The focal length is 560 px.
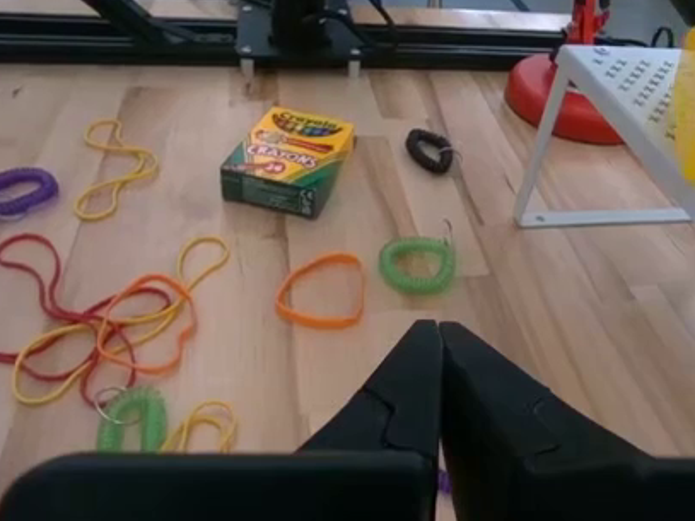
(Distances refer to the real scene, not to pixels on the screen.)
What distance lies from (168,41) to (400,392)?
565 mm

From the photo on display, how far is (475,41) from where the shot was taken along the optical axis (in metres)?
0.627

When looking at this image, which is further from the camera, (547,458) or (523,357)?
(523,357)

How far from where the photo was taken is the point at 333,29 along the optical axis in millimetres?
591

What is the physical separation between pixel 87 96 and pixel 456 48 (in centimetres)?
37.9

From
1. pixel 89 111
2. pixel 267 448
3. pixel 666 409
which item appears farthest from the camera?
pixel 89 111

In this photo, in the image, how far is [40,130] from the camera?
0.472 meters

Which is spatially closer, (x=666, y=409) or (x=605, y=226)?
(x=666, y=409)

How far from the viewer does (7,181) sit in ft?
1.361

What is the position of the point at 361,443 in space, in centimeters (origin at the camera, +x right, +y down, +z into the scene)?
(0.2, 2.0, 6.1)

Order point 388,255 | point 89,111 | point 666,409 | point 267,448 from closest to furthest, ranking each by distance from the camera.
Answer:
point 267,448 → point 666,409 → point 388,255 → point 89,111

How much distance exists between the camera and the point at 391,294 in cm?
35.9

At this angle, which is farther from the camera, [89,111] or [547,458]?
[89,111]

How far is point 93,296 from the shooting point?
0.347 m

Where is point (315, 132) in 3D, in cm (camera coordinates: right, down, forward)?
(-2.5, -10.2, 44.1)

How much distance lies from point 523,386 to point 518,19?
2.366 feet

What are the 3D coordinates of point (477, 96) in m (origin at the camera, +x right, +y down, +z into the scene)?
(0.136, -0.171, 0.565)

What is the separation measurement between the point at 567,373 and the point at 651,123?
14.8 centimetres

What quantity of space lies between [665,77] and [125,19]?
47.6 cm

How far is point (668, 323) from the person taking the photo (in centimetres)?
35.0

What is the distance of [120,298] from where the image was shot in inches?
13.52

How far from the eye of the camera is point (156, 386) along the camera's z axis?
30.3cm

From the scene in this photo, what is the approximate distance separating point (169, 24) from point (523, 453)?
2.004ft
